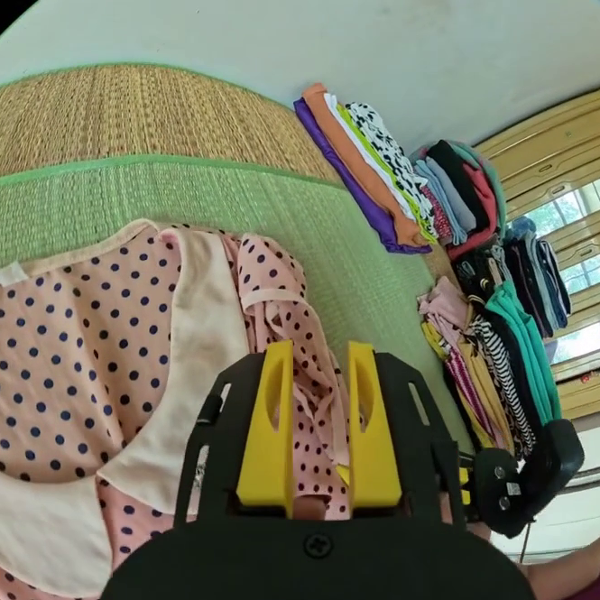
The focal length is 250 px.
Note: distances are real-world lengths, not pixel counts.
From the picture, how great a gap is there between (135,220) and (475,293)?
2.818 ft

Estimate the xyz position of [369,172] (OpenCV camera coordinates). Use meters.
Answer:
(0.170, -0.334, 0.611)

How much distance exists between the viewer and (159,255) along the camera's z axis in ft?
0.820

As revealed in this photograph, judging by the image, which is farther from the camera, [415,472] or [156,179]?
[156,179]

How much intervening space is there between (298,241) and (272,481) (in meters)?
0.387

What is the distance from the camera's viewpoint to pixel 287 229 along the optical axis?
412 mm

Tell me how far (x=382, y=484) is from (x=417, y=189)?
65.7 cm

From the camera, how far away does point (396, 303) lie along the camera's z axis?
0.561m

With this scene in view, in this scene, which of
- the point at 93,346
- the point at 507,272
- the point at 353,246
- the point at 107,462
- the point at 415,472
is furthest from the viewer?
the point at 507,272

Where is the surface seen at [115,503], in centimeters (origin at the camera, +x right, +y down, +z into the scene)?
(-14.7, 14.2, 12.0)

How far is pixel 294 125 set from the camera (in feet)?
2.099

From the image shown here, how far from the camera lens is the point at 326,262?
442mm

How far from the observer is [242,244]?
29.9 cm

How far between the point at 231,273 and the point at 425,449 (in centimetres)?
25.7

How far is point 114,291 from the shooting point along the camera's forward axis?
20.5 centimetres

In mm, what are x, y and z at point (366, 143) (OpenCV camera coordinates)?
(165, -421, 606)

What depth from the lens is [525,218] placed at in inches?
50.47

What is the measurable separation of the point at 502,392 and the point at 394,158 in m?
0.647

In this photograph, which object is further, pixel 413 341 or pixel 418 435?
pixel 413 341

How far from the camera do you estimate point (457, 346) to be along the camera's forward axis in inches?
21.42

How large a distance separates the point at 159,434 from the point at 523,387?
71.5 centimetres

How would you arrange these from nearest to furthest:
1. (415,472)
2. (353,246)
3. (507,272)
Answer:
(415,472) → (353,246) → (507,272)
